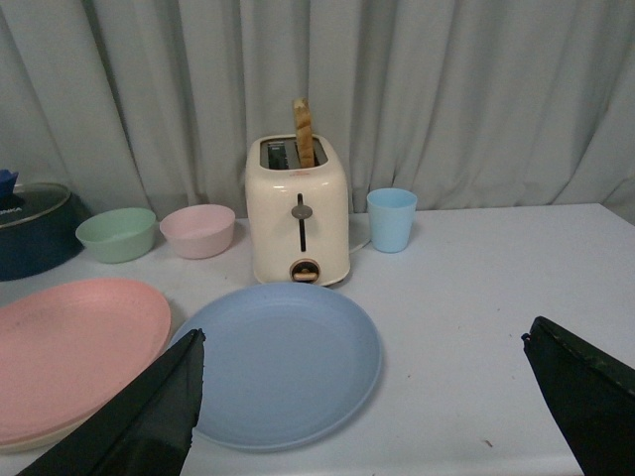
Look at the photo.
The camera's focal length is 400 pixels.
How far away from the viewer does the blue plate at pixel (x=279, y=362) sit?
16.9 inches
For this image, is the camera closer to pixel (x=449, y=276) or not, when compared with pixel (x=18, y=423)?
No
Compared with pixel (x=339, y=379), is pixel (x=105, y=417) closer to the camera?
Yes
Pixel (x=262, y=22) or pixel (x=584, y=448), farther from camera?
Pixel (x=262, y=22)
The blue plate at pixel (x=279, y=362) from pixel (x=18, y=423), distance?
9.9 inches
